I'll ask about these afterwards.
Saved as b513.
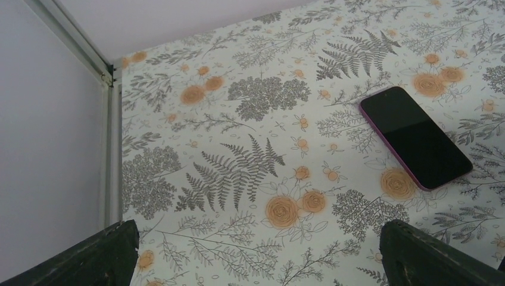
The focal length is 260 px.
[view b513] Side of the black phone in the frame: right.
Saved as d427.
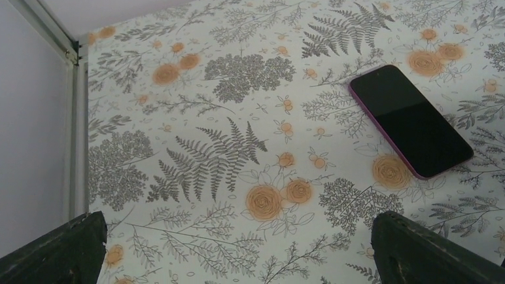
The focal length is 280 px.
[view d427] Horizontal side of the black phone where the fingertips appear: left
